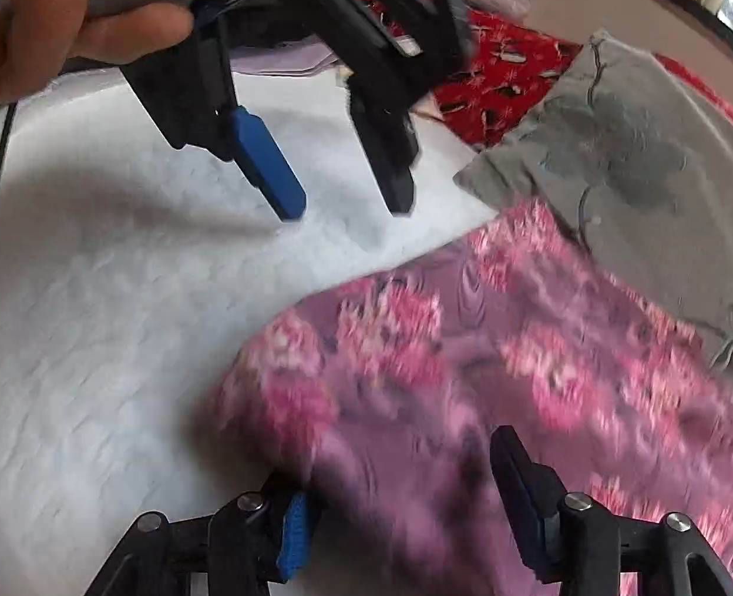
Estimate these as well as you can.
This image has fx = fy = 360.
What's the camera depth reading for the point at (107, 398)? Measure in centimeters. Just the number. 10.3
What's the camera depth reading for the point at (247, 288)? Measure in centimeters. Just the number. 15.9
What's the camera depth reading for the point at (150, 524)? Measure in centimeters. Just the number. 6.3
